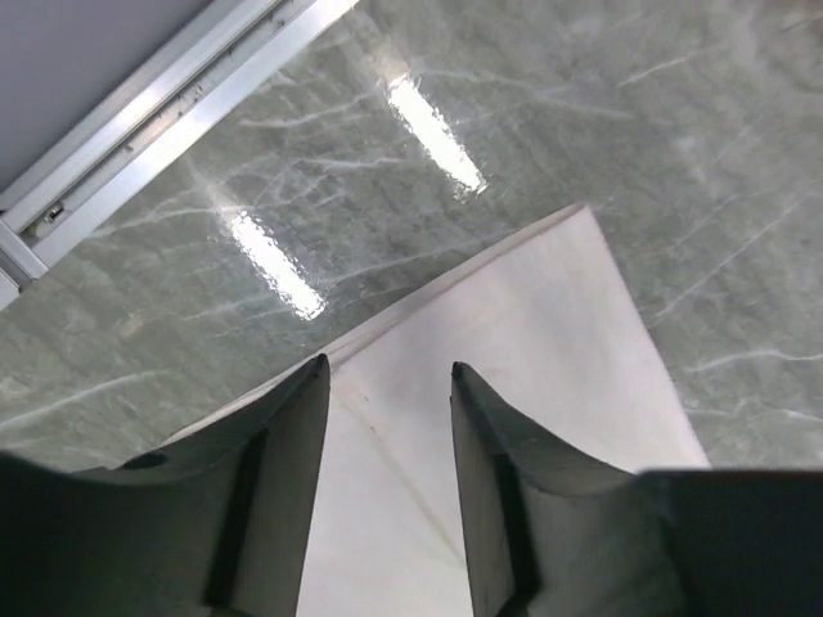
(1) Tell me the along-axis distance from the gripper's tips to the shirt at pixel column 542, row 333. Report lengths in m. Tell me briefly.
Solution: Something like 0.064 m.
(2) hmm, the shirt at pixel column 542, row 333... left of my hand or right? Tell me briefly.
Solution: That's right.
